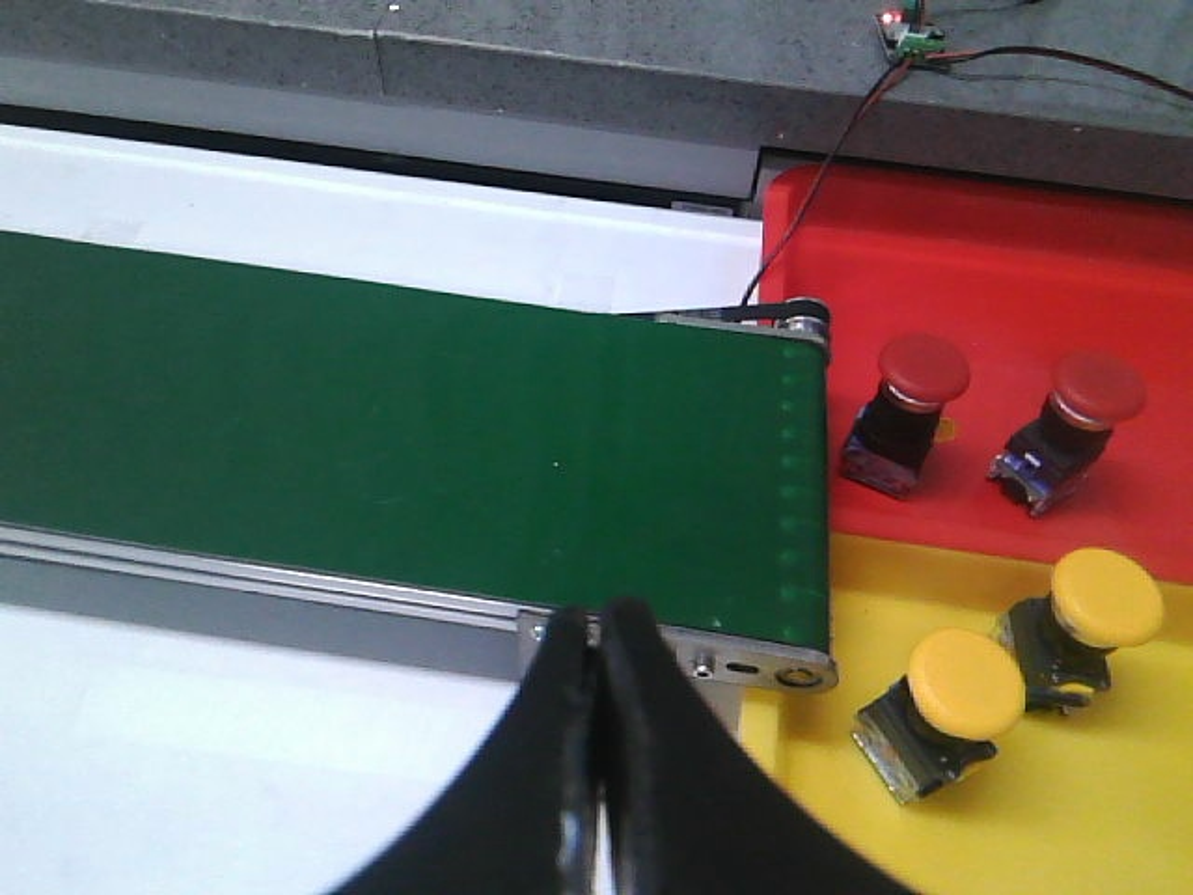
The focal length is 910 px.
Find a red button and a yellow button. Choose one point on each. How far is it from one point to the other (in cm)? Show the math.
Red button: at (925, 368), depth ≈ 38.6 cm
Yellow button: at (962, 679), depth ≈ 30.2 cm
Offset in the image plane ≈ 10.9 cm
Depth offset = 38.6 − 30.2 = 8.4 cm
Distance = √(offset in the image plane² + depth offset²) = √(10.9² + 8.4²) = 13.8 cm
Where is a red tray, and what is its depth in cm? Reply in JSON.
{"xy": [1029, 275], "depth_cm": 53.7}
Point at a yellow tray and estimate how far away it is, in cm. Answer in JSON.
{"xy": [1083, 800], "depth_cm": 35.1}
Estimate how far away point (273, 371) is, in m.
0.39
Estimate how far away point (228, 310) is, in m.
0.41
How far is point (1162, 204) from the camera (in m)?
0.51
